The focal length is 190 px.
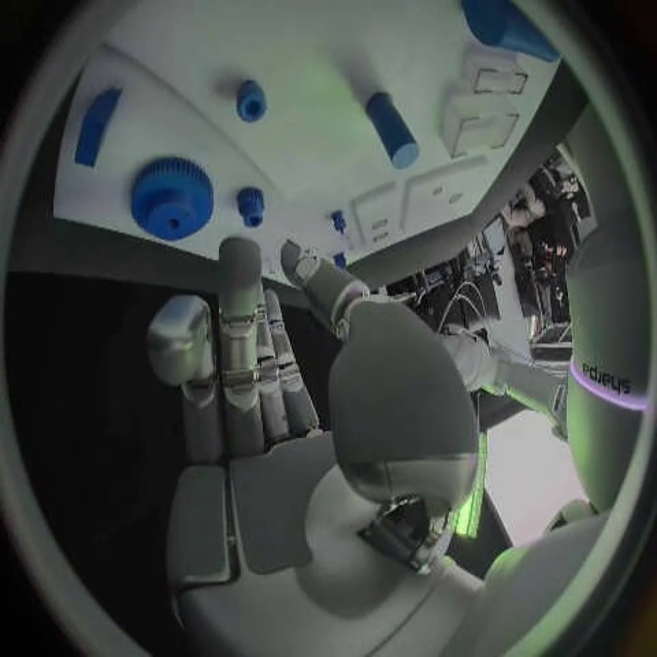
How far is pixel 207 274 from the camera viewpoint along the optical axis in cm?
22.0

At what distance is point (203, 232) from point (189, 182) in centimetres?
6.4

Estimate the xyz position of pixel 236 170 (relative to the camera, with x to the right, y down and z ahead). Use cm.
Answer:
(-6.1, -8.9, 10.3)

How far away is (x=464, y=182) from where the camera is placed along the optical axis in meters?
0.17

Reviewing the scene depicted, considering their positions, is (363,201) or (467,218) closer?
(363,201)

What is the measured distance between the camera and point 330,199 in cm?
16.9

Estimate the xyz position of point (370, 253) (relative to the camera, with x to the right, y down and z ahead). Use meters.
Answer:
(0.091, -0.115, 0.339)

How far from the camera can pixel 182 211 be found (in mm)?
90

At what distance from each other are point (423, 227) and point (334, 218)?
189 millimetres

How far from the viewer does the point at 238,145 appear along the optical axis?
0.09 metres

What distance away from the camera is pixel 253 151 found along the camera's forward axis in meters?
0.09

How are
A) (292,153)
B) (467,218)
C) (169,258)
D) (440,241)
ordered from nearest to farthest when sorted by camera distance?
(292,153), (169,258), (467,218), (440,241)

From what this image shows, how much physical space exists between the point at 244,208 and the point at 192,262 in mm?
118

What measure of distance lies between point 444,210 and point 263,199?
263mm

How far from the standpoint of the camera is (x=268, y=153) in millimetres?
101

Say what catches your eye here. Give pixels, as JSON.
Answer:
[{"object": "blue gear", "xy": [170, 199]}]

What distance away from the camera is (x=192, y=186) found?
0.284 ft

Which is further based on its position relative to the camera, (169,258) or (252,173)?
(169,258)
